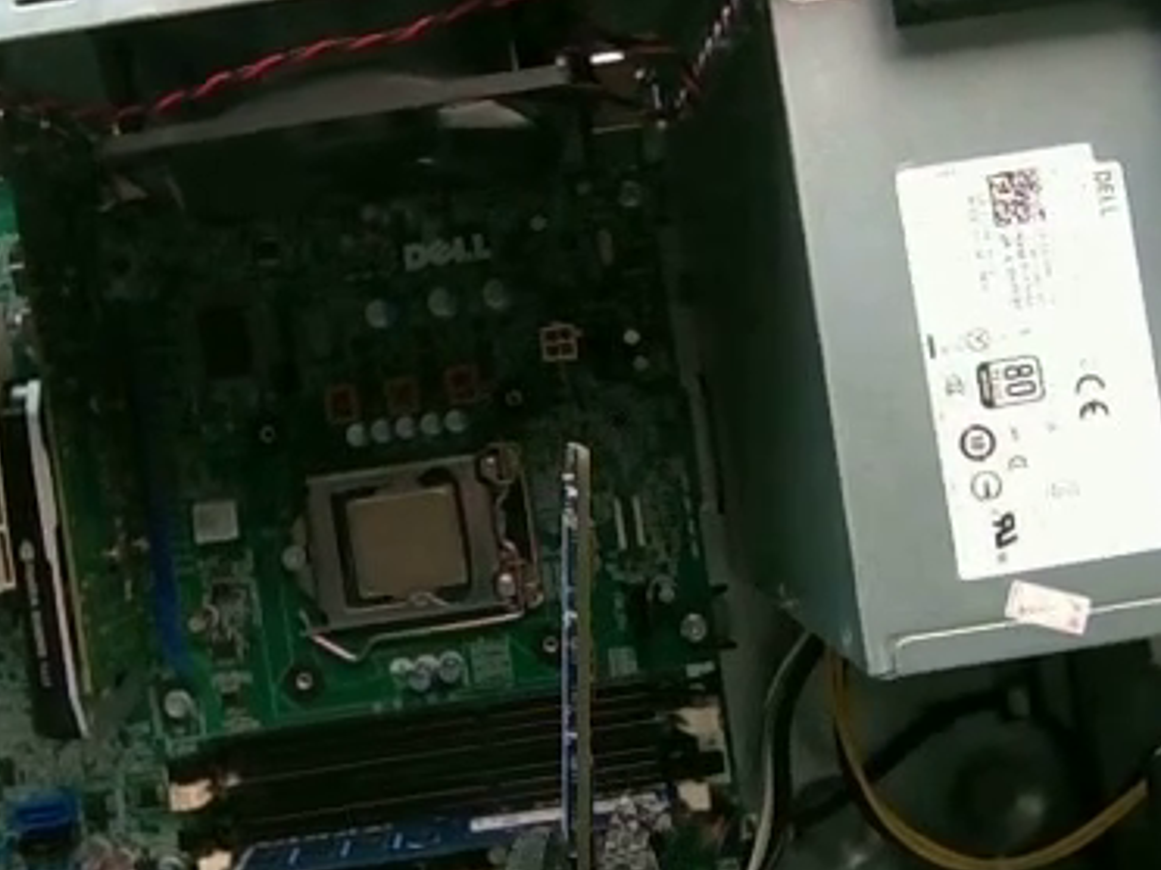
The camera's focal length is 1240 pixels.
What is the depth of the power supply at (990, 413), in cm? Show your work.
True size ≈ 11.8 cm
Edge pixels: (947, 27), (1017, 653)
Size in the image = √((1017 - 947)² + (653 - 27)²) = 630 px
Distance = focal length × true size / size in the image = 1240 × 11.8 / 630 = 23.2 cm
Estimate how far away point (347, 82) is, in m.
0.230
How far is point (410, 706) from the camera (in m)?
0.371
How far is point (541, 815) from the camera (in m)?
0.354
